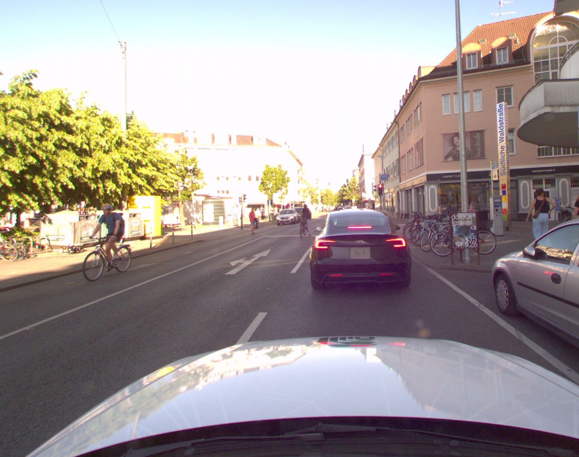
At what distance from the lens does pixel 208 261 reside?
1113 cm

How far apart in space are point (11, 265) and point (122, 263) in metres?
4.60

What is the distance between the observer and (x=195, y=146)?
80.9 metres

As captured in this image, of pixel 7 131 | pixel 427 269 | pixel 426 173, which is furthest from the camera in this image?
pixel 426 173

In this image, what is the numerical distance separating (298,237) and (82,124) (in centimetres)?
1101

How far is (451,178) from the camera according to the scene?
24734mm

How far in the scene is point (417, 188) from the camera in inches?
1204

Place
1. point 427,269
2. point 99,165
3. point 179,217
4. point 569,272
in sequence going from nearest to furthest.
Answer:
point 569,272 < point 427,269 < point 99,165 < point 179,217

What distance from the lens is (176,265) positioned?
35.6ft

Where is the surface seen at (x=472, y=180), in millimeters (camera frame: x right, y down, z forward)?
(13764, -3497, 24116)

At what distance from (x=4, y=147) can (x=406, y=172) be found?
98.0 ft

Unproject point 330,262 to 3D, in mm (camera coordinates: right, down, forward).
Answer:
(757, 561, 5956)

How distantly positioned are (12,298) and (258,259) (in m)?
5.33

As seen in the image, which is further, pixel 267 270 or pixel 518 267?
pixel 267 270

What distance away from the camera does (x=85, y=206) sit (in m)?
19.7

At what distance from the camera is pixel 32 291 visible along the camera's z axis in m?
8.57

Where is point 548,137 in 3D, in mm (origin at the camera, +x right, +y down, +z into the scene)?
(9180, -3158, 10882)

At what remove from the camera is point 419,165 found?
2809 cm

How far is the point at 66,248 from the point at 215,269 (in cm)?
918

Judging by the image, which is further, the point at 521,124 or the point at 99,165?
the point at 99,165

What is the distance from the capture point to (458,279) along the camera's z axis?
6.56 meters

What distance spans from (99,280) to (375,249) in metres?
7.13

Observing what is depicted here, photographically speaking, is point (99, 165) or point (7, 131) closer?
point (7, 131)
